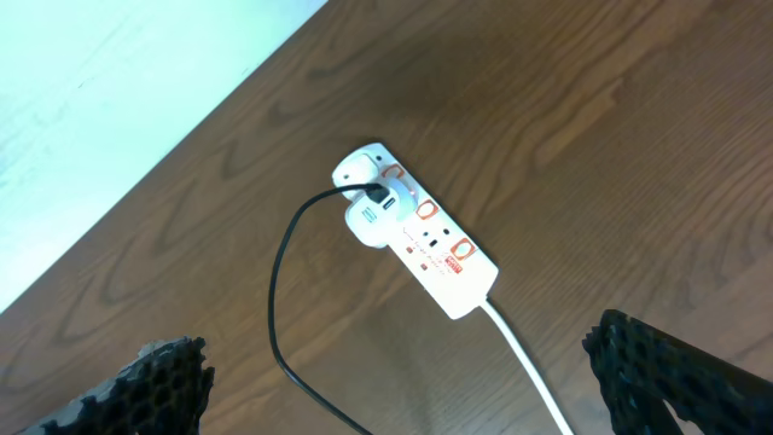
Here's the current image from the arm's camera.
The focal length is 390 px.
Along the gripper's pointing direction, the white adapter at (x=399, y=218) lies ahead of the fingertips by 10.7 inches.
Centering the tool tip on the white adapter at (x=399, y=218) calls for a sideways translation of 0.5 inches to the right.
